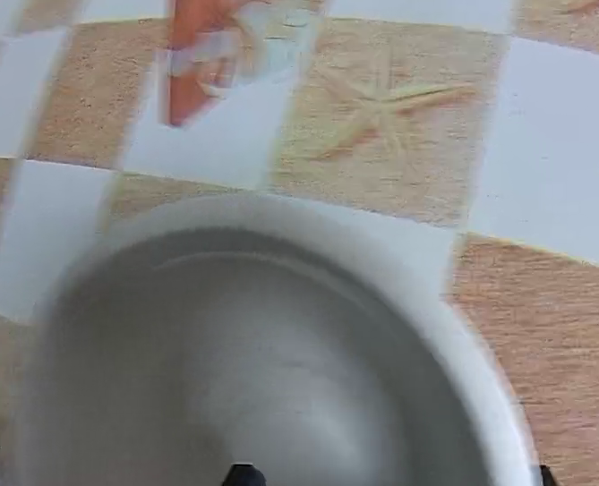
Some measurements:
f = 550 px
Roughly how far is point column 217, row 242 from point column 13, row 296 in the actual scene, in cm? 13.5
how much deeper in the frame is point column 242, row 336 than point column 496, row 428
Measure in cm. 4.7
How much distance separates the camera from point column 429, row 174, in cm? 15.4
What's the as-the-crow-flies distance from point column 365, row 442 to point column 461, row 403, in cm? 4.5
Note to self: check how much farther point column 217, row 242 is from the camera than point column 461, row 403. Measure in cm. 2.6
